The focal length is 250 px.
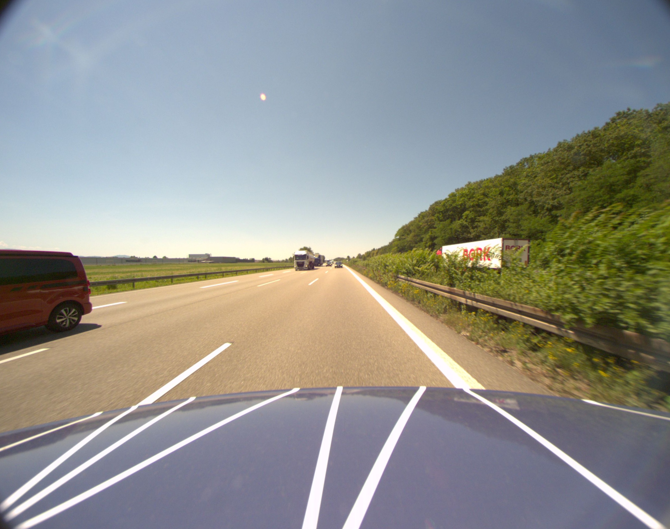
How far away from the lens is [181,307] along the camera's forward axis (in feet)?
32.8

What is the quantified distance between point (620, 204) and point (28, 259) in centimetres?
4627

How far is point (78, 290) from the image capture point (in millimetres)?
6512

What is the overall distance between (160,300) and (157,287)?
8.65 m

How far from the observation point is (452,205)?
69630 millimetres

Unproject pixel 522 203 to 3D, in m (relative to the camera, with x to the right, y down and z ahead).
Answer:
(38.05, -12.31, 48.92)

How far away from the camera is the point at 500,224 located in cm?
5033

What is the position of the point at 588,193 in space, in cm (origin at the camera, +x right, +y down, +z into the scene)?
(3082, -853, 2907)

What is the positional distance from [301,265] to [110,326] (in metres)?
39.9

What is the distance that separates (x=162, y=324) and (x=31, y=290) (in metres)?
2.60

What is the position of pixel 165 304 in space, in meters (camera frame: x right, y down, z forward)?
(-7.30, 1.73, 10.73)

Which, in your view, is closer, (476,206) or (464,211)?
(476,206)

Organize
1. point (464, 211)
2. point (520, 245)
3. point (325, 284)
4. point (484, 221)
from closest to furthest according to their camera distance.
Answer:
point (325, 284)
point (520, 245)
point (484, 221)
point (464, 211)

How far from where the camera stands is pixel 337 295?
1172 cm

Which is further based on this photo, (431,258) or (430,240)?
(430,240)

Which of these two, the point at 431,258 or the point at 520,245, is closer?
the point at 431,258

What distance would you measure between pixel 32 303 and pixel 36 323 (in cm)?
46

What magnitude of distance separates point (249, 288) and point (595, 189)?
40611 millimetres

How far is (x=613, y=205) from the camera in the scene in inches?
1087

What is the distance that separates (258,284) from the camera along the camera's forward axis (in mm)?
18986

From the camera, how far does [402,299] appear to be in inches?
392

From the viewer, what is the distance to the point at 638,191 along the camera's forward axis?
26247 mm

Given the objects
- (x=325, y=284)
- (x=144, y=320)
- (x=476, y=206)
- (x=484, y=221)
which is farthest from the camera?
(x=476, y=206)
